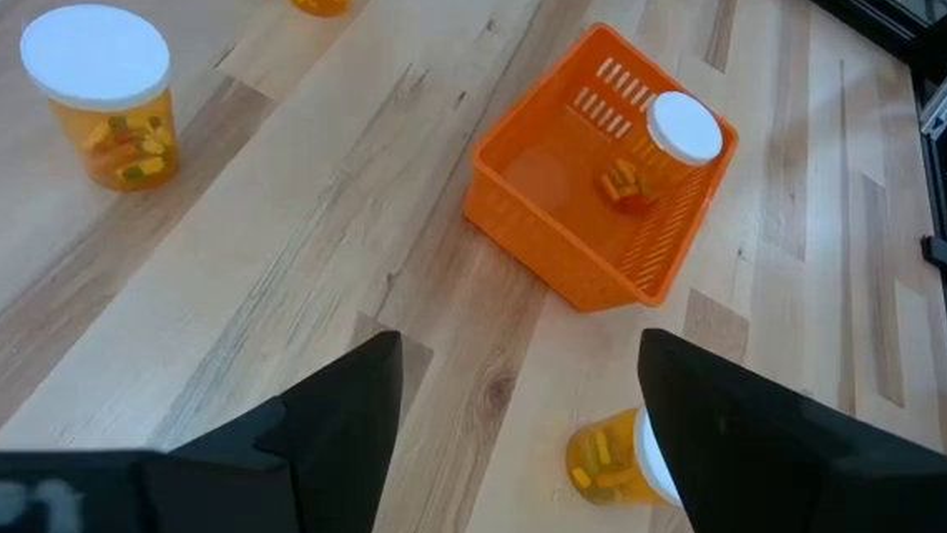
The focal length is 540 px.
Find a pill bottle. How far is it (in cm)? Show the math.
Position in the image: (95, 53)
Opposite edges: (60, 123), (168, 59)
Apparent span = √((168 − 60)² + (123 − 59)²) = 126 px
Physical span ≈ 4.7 cm
Distance = focal length × physical span ÷ apparent span = 540 × 4.7 ÷ 126 = 20.1 cm
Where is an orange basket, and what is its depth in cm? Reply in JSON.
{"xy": [552, 171], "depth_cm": 33.6}
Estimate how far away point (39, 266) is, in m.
0.21
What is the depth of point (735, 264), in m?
0.36
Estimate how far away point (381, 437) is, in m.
0.09
